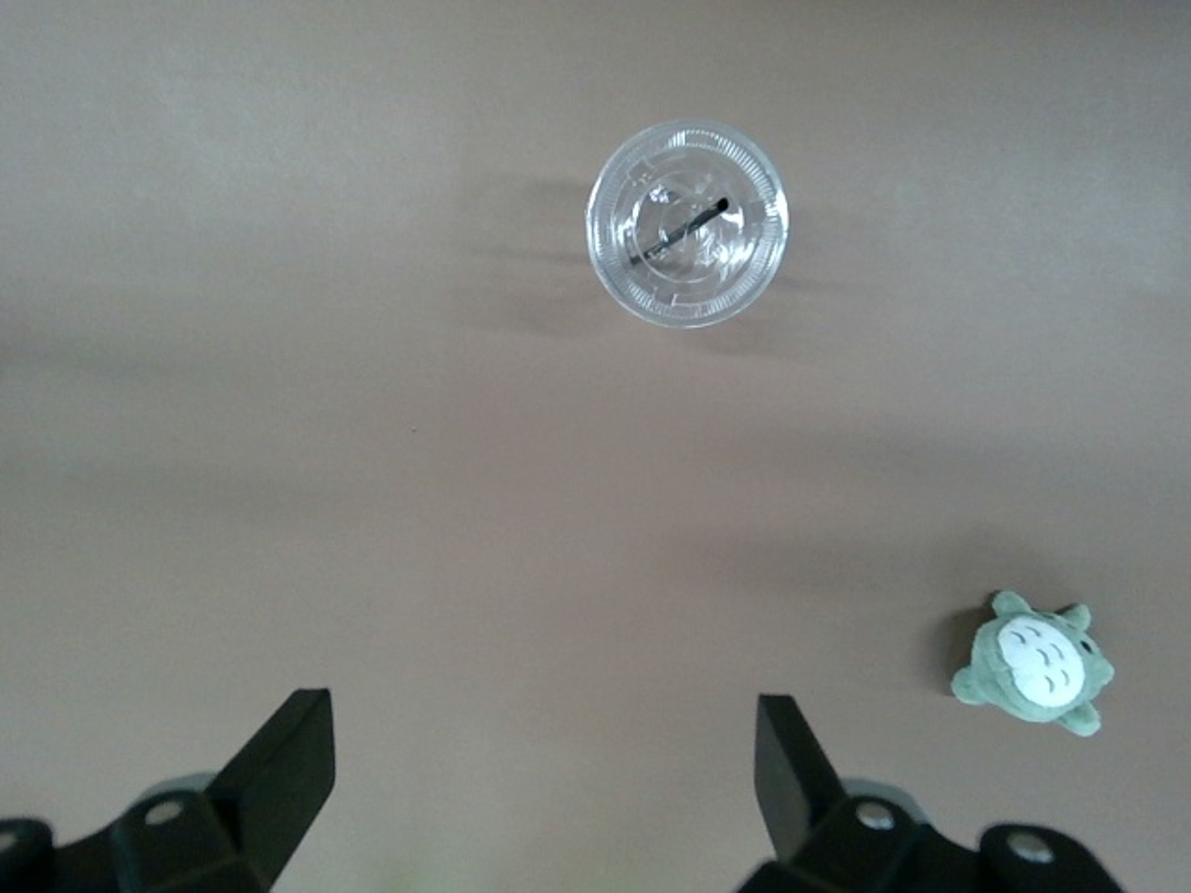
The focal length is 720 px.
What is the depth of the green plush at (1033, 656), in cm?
52.6
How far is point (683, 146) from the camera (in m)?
0.337
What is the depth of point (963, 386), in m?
0.508
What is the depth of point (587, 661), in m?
0.568
